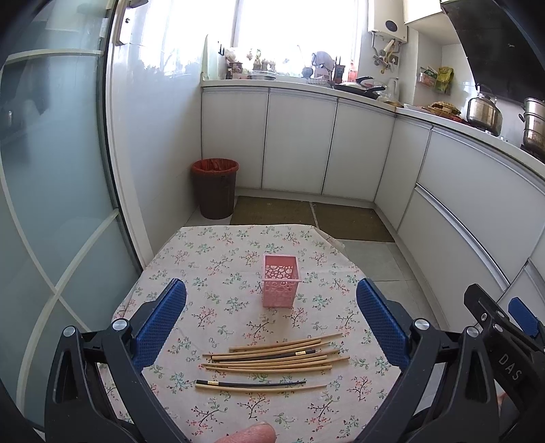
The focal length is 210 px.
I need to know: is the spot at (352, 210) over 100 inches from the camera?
no
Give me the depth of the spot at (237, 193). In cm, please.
The spot at (237, 193) sits about 143.4 centimeters away.
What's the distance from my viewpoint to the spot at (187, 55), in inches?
28.4 inches.
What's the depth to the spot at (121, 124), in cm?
Estimated at 34.1 centimeters.
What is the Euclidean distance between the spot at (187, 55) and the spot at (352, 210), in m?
Best guess: 1.415 meters.
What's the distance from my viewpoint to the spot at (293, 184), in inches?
Estimated at 54.0 inches.
